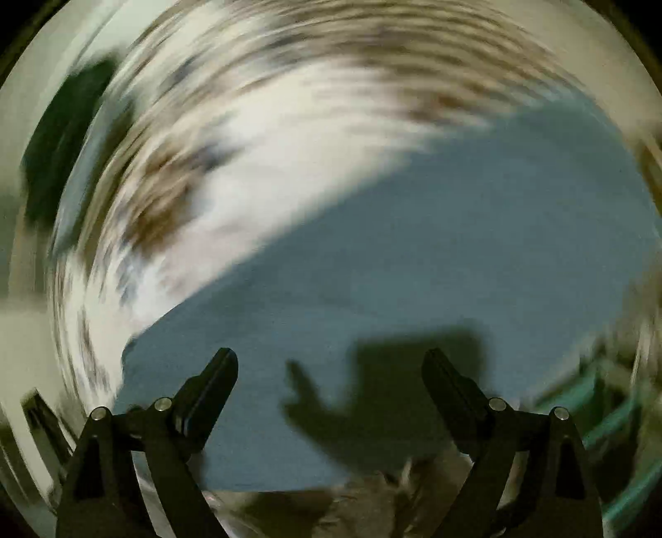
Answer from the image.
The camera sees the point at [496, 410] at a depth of 6.4 centimetres.
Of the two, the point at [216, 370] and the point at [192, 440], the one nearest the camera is the point at [192, 440].
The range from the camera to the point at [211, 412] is 7.9 centimetres.
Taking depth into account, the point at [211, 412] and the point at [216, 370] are 1.8 centimetres apart.
